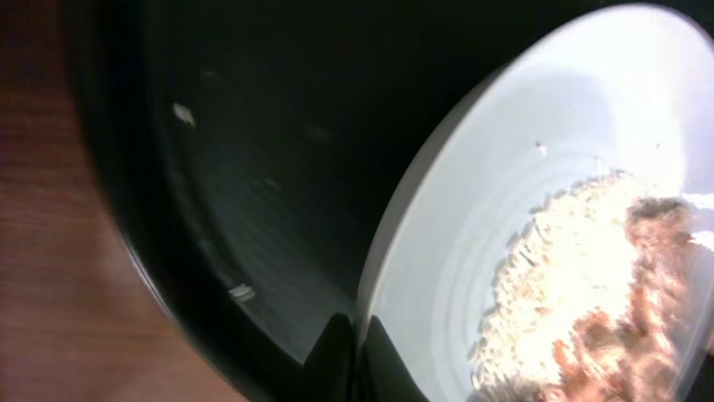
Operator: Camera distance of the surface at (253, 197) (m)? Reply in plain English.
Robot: In this image, the depth of the surface at (253, 197) is roughly 0.149 m.
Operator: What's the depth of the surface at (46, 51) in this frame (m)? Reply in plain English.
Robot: Measured from the camera, the surface at (46, 51) is 0.130 m away.
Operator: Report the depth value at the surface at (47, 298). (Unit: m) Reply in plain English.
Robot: The estimated depth of the surface at (47, 298) from the camera is 0.148 m.
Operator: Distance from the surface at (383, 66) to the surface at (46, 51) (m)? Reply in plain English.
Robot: The real-world distance between the surface at (46, 51) and the surface at (383, 66) is approximately 0.124 m.
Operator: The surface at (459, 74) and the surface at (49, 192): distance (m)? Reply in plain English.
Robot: Measured point to point, the surface at (459, 74) and the surface at (49, 192) are 0.170 m apart.
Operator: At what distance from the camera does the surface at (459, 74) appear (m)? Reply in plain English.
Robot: Seen from the camera, the surface at (459, 74) lies at a depth of 0.150 m.
